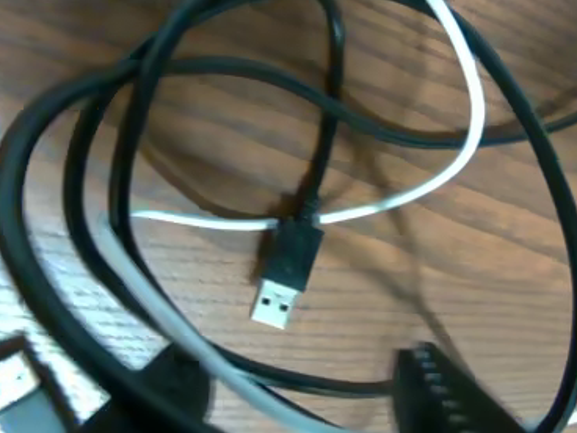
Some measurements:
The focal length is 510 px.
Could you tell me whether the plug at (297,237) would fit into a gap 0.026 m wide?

Yep

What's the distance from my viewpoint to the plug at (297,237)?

16.4 cm

